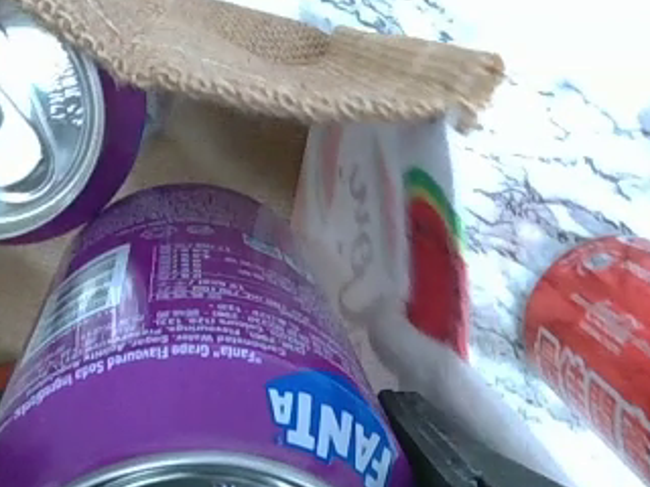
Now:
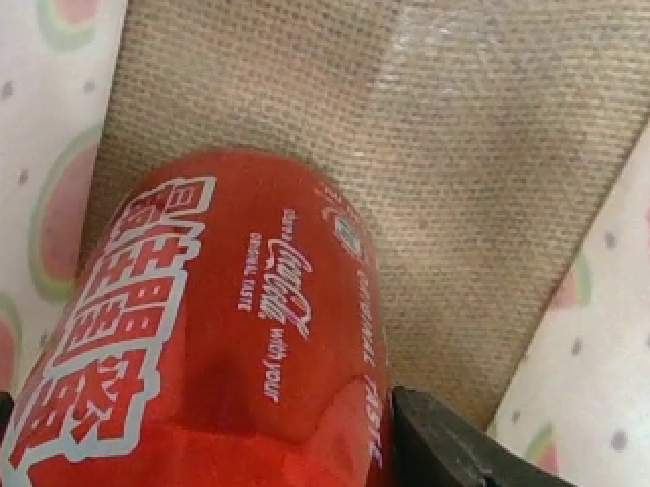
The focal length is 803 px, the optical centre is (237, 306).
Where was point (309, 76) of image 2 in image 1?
hidden
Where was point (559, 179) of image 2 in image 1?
hidden
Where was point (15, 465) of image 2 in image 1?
moved
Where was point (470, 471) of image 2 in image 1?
on the gripper
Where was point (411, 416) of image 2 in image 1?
on the gripper
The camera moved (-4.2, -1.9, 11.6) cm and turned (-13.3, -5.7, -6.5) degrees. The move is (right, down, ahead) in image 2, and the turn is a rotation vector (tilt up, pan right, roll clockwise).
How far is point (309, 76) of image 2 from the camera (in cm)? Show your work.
In image 1: hidden, so can't triangulate
Depth ≈ 17.3 cm
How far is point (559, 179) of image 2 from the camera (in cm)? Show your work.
In image 1: hidden, so can't triangulate
Depth ≈ 17.6 cm
